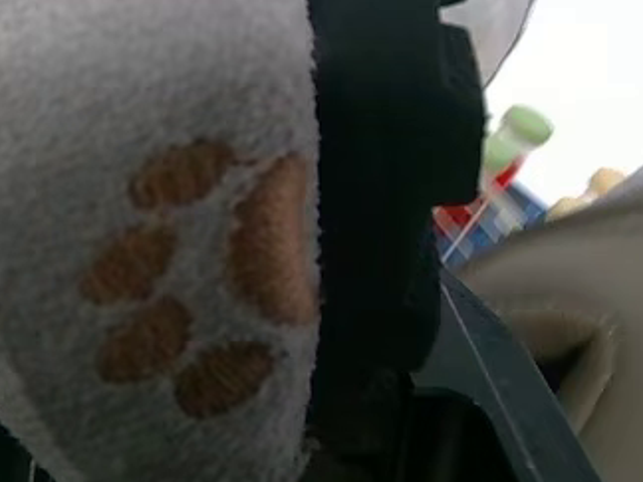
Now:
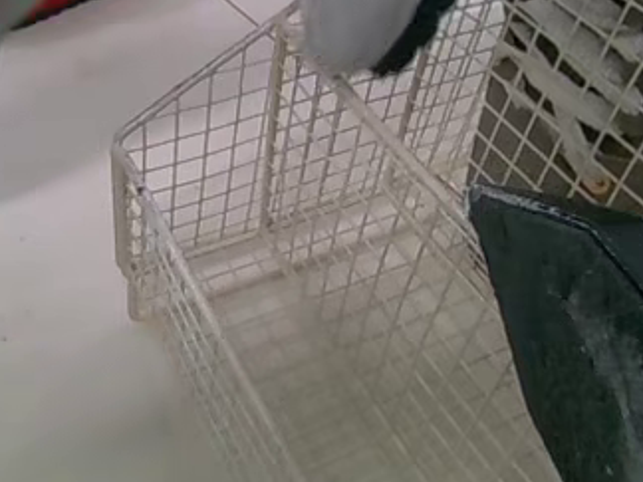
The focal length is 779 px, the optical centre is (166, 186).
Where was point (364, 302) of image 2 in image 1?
out of view
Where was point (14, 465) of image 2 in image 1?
out of view
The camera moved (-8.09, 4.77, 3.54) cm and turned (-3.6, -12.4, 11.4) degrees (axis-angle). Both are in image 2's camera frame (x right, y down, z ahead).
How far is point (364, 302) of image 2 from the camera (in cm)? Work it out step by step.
In image 1: out of view, so can't triangulate
Depth ≈ 36.8 cm
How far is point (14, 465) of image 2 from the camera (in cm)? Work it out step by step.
In image 1: out of view, so can't triangulate
Depth ≈ 31.0 cm
